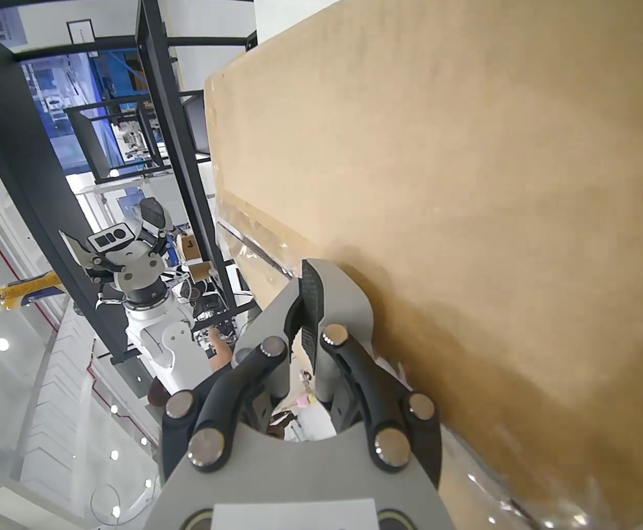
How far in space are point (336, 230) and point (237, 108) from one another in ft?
0.375

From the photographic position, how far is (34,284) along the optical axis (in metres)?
0.482

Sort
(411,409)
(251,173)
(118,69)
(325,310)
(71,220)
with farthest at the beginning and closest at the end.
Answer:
1. (118,69)
2. (71,220)
3. (251,173)
4. (325,310)
5. (411,409)

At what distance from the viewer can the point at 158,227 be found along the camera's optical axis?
0.360 metres

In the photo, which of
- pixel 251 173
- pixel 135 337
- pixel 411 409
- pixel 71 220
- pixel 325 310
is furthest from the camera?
pixel 71 220

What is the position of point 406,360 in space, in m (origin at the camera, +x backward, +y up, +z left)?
(-0.099, -0.038, -0.033)

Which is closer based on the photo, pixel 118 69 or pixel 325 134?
pixel 325 134

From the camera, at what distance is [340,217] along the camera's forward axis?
0.106 metres

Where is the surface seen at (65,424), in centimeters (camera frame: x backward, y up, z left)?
(-277.5, -198.8, 317.0)

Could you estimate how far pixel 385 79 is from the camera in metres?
0.070

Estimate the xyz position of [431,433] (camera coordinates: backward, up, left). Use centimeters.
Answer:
(-6.3, -4.3, -2.8)

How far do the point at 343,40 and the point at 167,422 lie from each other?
0.398 feet

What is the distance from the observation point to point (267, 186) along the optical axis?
0.150 metres

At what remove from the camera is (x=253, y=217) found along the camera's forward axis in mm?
182

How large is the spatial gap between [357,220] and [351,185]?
0.014 m

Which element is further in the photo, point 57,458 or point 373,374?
point 57,458

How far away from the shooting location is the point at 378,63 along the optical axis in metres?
0.070

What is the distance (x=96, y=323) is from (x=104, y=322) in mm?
20

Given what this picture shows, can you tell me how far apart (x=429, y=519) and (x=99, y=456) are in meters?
5.021

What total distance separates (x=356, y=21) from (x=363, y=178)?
0.047 metres

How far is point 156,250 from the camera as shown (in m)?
0.374

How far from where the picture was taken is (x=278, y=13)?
0.338m

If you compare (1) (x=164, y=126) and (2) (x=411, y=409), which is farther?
(1) (x=164, y=126)
